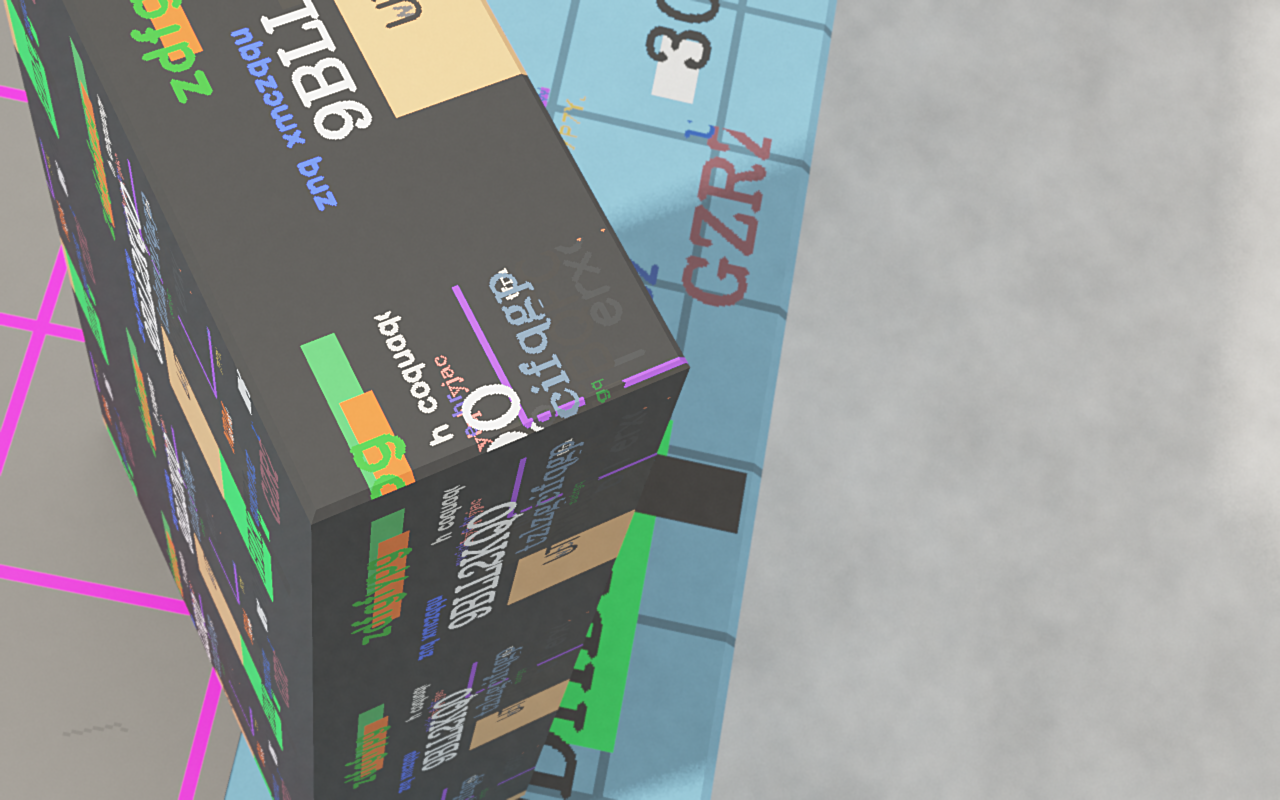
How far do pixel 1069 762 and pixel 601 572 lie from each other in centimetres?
82.3

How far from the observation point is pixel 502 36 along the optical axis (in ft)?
0.648

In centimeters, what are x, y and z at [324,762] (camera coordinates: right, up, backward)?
(-3.9, -4.5, -25.1)

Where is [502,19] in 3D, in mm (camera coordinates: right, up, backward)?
(-27, 74, -399)

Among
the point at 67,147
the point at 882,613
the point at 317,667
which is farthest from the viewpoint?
the point at 882,613

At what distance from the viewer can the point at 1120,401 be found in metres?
1.101

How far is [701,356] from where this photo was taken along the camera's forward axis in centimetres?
37.5

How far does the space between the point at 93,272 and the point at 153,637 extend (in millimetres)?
92

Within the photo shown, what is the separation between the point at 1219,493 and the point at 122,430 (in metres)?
0.859

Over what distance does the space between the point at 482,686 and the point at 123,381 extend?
0.238 ft

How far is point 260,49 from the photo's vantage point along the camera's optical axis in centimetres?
19.3

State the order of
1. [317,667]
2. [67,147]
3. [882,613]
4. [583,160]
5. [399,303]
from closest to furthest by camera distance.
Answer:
1. [399,303]
2. [317,667]
3. [67,147]
4. [583,160]
5. [882,613]

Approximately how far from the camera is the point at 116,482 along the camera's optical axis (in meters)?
0.349

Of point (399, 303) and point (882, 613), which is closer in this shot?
point (399, 303)

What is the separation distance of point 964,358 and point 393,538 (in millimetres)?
931

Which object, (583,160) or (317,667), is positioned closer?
(317,667)

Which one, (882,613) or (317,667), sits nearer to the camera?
(317,667)

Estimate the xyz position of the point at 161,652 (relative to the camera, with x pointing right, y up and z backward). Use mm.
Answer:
(-79, -42, -338)

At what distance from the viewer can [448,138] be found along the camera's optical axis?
0.192 m

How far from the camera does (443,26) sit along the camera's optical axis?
19.7cm

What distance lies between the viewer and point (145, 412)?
0.275m

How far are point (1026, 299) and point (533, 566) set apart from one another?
93.0 centimetres

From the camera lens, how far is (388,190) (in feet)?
0.618
